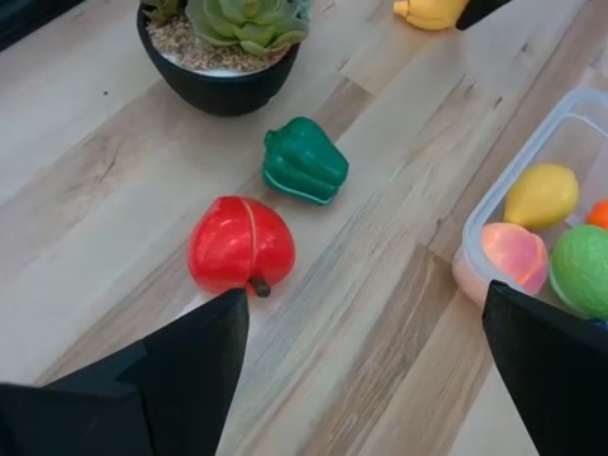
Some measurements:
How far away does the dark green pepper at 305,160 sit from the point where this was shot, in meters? 0.254 m
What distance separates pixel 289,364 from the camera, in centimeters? 24.4 cm
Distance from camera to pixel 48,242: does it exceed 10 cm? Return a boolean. true
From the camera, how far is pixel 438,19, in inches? 14.2 in
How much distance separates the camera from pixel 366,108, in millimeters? 322 mm
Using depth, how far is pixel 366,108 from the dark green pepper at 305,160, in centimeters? 9.9 cm
